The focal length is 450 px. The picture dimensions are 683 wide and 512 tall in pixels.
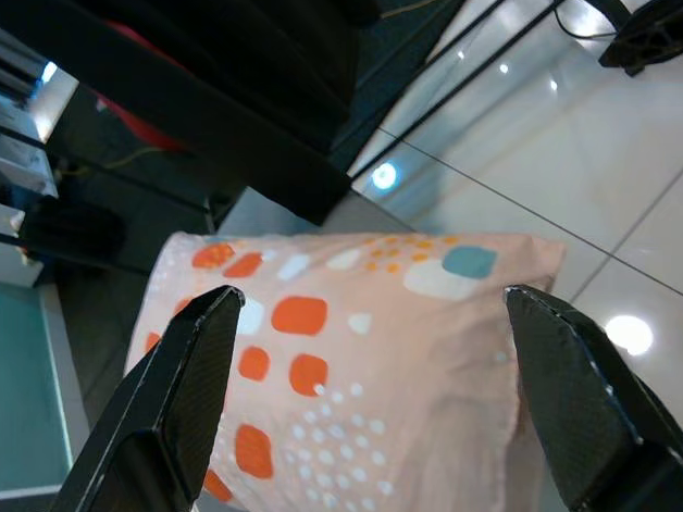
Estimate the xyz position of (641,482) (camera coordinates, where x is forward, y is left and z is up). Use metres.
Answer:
(0.066, -0.045, -0.034)

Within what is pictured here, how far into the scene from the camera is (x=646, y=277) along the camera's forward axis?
0.750 m

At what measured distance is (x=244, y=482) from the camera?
1.474 feet

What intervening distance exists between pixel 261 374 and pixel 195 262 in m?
0.261

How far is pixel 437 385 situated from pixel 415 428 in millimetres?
39

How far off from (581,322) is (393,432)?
12.13 inches

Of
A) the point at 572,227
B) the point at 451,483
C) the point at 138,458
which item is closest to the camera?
the point at 138,458

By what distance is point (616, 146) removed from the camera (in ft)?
2.738

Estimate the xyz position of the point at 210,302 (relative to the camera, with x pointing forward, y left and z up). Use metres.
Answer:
(0.094, 0.028, -0.010)

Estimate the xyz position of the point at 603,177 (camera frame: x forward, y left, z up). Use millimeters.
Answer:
(841, -503, 151)

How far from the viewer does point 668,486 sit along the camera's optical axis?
6.4cm

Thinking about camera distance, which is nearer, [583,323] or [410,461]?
[583,323]

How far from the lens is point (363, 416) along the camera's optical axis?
1.244 ft

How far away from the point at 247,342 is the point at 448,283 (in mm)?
225

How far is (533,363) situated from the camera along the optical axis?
98 millimetres

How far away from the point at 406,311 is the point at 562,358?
0.315 metres

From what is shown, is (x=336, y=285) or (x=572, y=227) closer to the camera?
(x=336, y=285)

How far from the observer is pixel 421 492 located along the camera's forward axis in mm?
342

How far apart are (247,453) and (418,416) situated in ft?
0.630

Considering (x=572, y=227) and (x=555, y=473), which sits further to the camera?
(x=572, y=227)

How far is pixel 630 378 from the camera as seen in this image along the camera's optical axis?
0.074 m

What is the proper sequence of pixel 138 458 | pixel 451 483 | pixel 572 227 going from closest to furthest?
pixel 138 458, pixel 451 483, pixel 572 227

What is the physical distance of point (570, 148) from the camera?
35.06 inches
